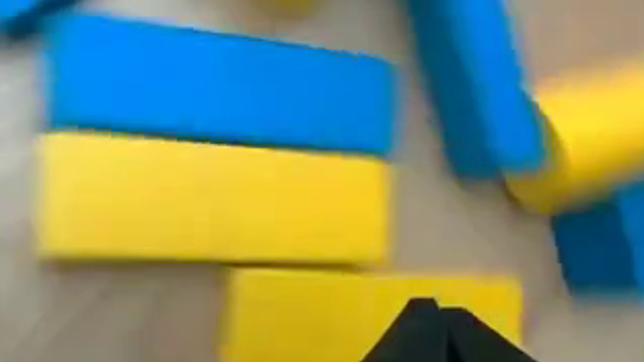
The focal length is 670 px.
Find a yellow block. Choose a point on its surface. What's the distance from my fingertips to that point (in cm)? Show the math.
Where the fingertips would meet: at (442, 345), depth: about 11.0 cm
Yellow block: at (142, 198), depth: about 13.9 cm
Forward = object depth - fingertip depth = 13.9 - 11.0 = 2.9 cm
Right of the fingertips: about -6.0 cm
Down from the fingertips: about -2.5 cm
Distance = sqrt(forward^2 + right^2 + down^2) = sqrt(2.9^2 + (-6.0)^2 + (-2.5)^2) = 7.1 cm
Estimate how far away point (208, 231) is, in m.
0.145
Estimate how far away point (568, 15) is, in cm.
20.4
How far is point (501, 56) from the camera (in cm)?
16.4
